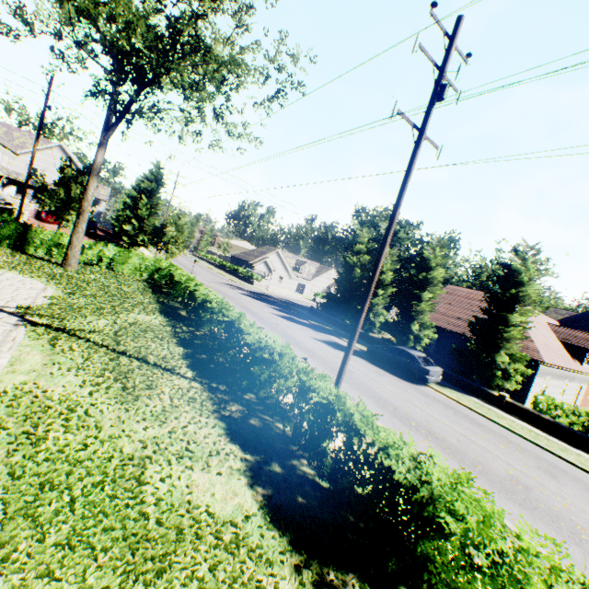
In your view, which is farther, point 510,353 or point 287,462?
point 510,353

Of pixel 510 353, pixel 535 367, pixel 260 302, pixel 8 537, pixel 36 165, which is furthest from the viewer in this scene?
pixel 36 165

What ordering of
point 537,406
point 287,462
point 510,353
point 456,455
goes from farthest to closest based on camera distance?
point 510,353 → point 537,406 → point 456,455 → point 287,462

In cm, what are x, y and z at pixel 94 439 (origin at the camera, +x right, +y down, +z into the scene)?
(-381, 276, 561)

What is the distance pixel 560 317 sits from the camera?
45.7 metres

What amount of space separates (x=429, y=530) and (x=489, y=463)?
7479 mm

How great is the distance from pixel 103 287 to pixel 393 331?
21236 millimetres

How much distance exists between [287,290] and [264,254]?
9.47 meters

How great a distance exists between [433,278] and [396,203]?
17844mm

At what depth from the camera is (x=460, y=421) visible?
13.4 metres

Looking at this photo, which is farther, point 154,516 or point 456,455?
point 456,455

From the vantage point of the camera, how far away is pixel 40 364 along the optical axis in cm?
746

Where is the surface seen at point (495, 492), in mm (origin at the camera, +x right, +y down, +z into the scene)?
(5628, 5551, 8242)

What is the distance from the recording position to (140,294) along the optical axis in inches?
711

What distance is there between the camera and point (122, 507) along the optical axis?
4.40 m

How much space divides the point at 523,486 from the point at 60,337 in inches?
597

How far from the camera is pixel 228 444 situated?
671cm

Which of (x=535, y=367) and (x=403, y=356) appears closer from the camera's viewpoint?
(x=403, y=356)

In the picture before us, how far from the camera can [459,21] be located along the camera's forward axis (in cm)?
789

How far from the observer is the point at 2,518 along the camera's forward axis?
3.79 meters

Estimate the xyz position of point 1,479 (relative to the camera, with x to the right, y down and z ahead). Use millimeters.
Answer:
(-4261, 2696, 4281)

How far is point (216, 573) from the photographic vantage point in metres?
3.96

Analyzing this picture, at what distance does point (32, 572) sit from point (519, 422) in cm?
1995
